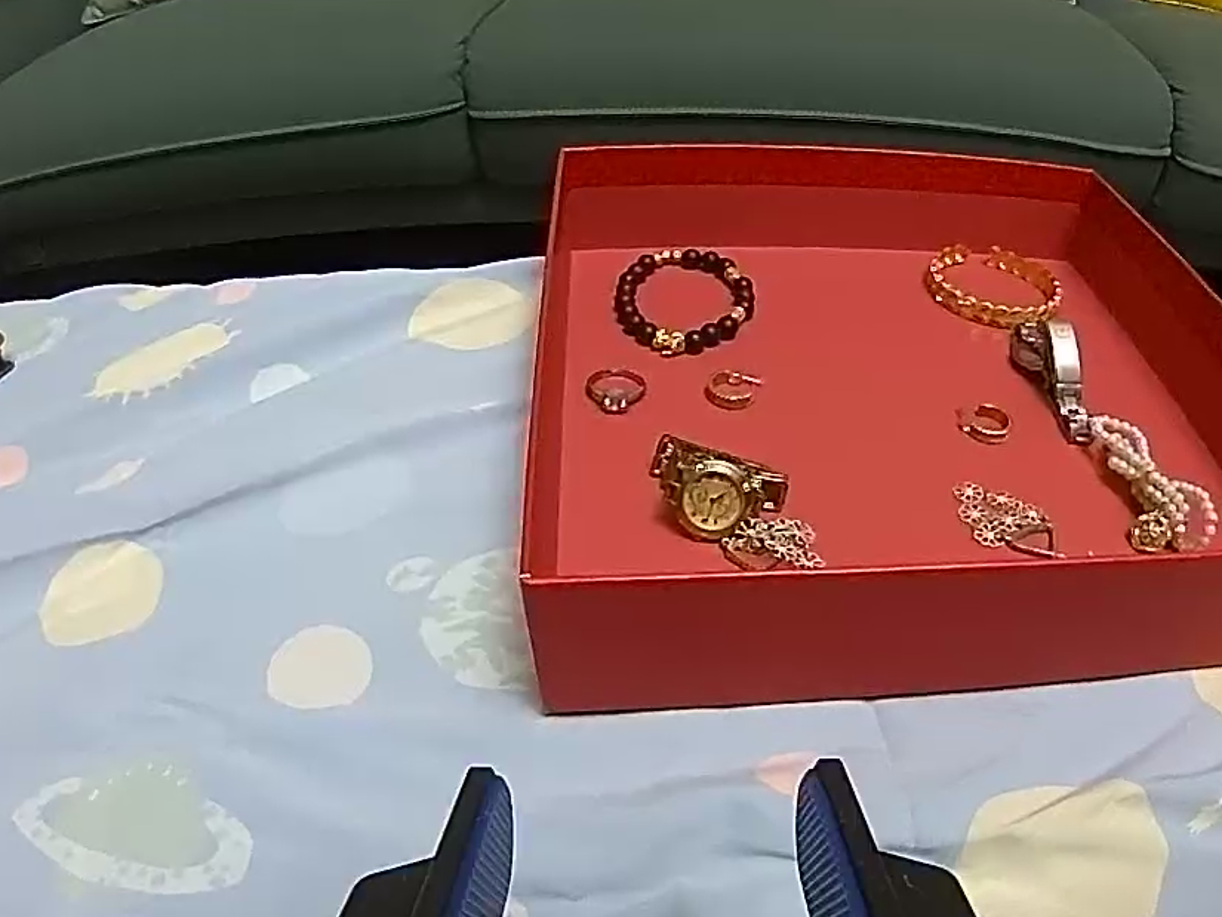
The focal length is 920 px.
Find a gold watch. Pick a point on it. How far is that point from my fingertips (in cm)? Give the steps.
Where the fingertips would meet: pixel (654, 807), depth ~ 13.1 cm
Gold watch: pixel (714, 488), depth ~ 25.6 cm
Forward = object depth - fingertip depth = 25.6 - 13.1 = 12.5 cm
Right of the fingertips ~ 1.7 cm
Down from the fingertips ~ -5.7 cm
Straight-line distance = sqrt(forward**2 + right**2 + down**2) = sqrt(12.5**2 + 1.7**2 + (-5.7)**2) = 13.8 cm
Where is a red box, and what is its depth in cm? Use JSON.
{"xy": [948, 625], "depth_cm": 20.3}
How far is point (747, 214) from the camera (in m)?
0.369
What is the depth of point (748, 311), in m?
0.341
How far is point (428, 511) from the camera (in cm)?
27.2
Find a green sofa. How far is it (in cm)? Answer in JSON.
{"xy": [800, 62], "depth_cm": 74.2}
